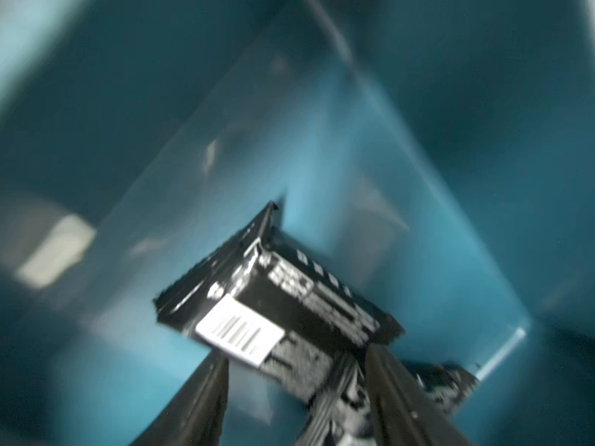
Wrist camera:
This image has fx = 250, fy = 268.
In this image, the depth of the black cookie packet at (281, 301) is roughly 3.6 inches.
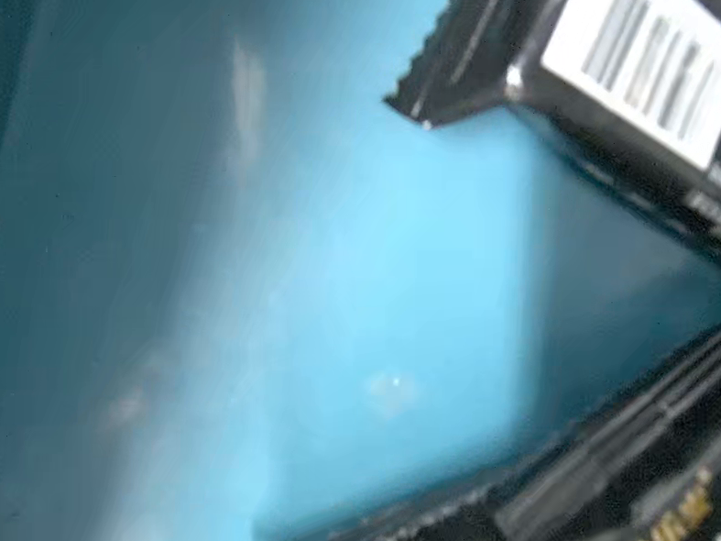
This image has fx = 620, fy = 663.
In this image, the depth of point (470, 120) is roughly 3.6 inches.
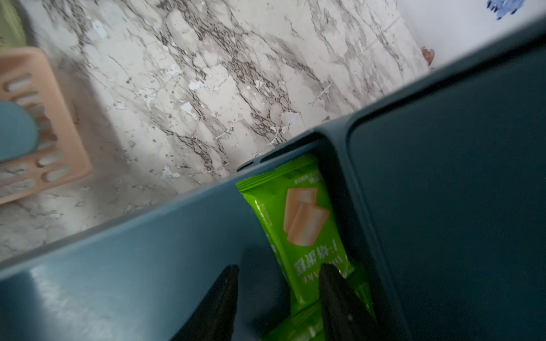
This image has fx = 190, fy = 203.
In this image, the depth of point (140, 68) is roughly 6.6 inches.
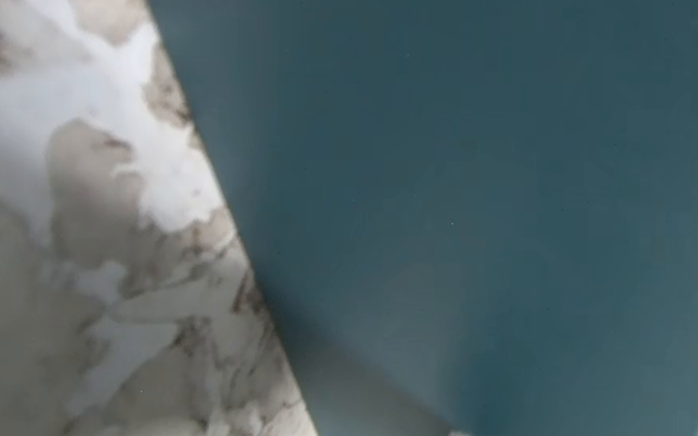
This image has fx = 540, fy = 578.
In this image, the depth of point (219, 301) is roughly 3.4 inches.
